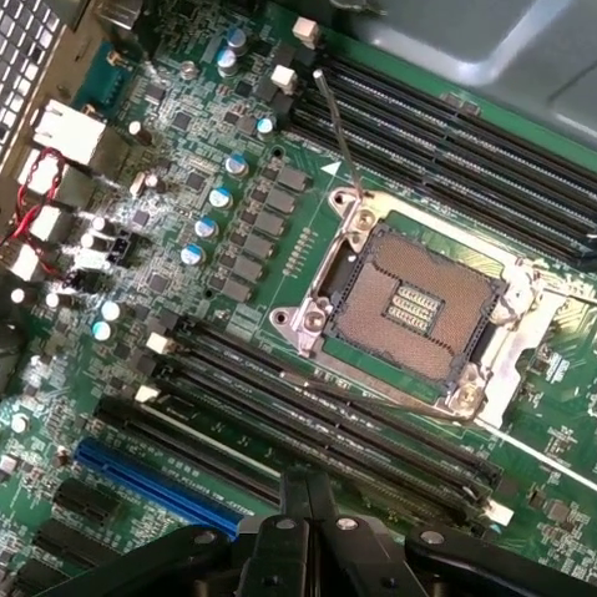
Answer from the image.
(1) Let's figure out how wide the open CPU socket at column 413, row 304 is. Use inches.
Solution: 3.4 inches
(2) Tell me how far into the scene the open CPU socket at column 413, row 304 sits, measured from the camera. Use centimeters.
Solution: 20.5 centimeters
